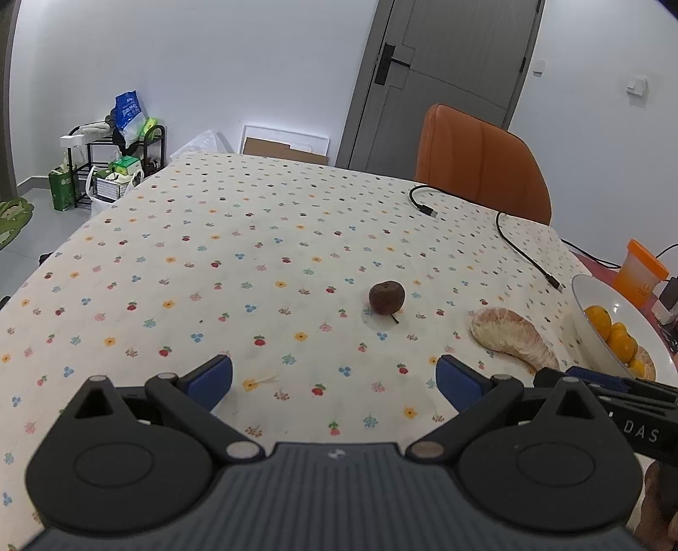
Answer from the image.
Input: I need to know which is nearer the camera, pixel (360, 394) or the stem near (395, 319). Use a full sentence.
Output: When pixel (360, 394) and the stem near (395, 319) are compared by distance to the camera, the closer is pixel (360, 394).
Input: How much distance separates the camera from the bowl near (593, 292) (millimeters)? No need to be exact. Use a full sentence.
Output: Relative to the camera, the bowl near (593, 292) sits at a depth of 294 millimetres.
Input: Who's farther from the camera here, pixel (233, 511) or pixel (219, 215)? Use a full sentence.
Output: Of pixel (233, 511) and pixel (219, 215), the one farther from the camera is pixel (219, 215).
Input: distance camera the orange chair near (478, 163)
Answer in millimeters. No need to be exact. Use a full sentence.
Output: The orange chair near (478, 163) sits 632 millimetres from the camera.
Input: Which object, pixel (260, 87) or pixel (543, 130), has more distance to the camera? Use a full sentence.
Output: Given pixel (260, 87) and pixel (543, 130), the farther one from the lens is pixel (260, 87).
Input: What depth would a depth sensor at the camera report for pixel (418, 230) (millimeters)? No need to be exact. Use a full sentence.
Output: Looking through the camera, pixel (418, 230) is about 345 millimetres away.
